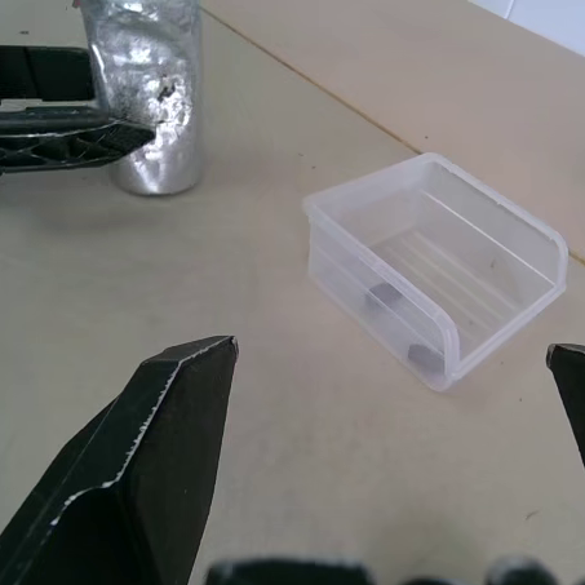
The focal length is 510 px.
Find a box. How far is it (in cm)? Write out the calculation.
Position in the image: (371, 257)
Opposite edges: (352, 180), (515, 331)
Apparent size = √((515 − 352)² + (331 − 180)²) = 222 px
Actual size ≈ 11.0 cm
Depth = focal length × actual size / apparent size = 510 × 11.0 / 222 = 25.3 cm
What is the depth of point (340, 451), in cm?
21.0
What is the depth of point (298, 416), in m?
0.217
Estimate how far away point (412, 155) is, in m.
0.394
